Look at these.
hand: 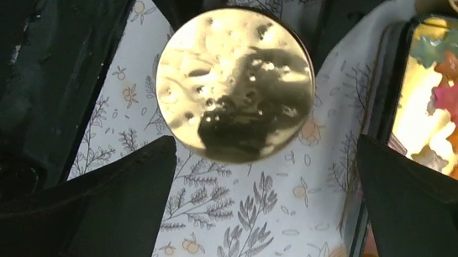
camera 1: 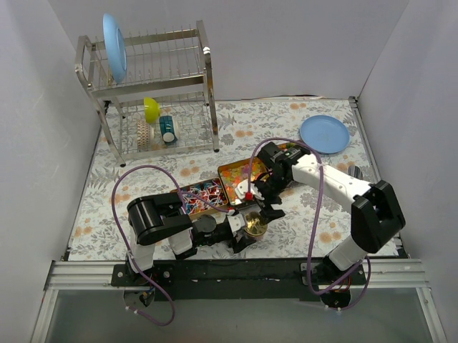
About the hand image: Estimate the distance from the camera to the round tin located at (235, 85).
16.8 centimetres
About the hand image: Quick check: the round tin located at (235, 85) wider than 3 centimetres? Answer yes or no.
Yes
